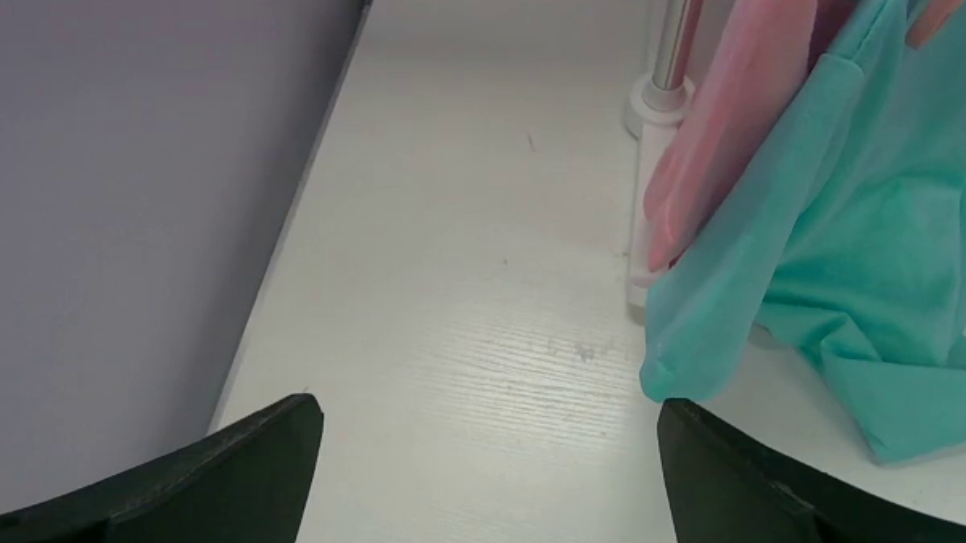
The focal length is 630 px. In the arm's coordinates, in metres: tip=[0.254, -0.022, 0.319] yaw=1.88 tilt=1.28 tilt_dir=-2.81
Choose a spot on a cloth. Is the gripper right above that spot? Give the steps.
Cloth: pixel (789, 4)
Where the gripper would land: (543, 533)
Error right in the picture ≈ 0.084 m
Error up in the picture ≈ 0.110 m
Picture right, in the arm's axes = (cos(yaw), sin(yaw)) = (cos(1.88), sin(1.88)) = (-0.304, 0.953)
Picture up, in the arm's axes = (-sin(yaw), cos(yaw)) = (-0.953, -0.304)
Move = error right × picture right + error up × picture up = 0.084 × (-0.304, 0.953) + 0.110 × (-0.953, -0.304) = (-0.130, 0.047) m
New position = tip + move = (0.254, -0.022) + (-0.130, 0.047) = (0.124, 0.025) m
Length of the move = √((-0.130)² + 0.047²) = 0.138 m
Lined up (within 0.02 m)? 0.138 ≥ 0.02, so no
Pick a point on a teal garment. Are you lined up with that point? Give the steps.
Teal garment: pixel (857, 239)
Where the gripper would land: (543, 533)
Error right in the picture ≈ 0.229 m
Error up in the picture ≈ 0.194 m
Picture right, in the arm's axes = (cos(yaw), sin(yaw)) = (cos(1.88), sin(1.88)) = (-0.304, 0.953)
Picture up, in the arm's axes = (-sin(yaw), cos(yaw)) = (-0.953, -0.304)
Move = error right × picture right + error up × picture up = 0.229 × (-0.304, 0.953) + 0.194 × (-0.953, -0.304) = (-0.254, 0.159) m
New position = tip + move = (0.254, -0.022) + (-0.254, 0.159) = (0.000, 0.137) m
Length of the move = √((-0.254)² + 0.159²) = 0.300 m
Lined up (within 0.02 m)? 0.300 ≥ 0.02, so no
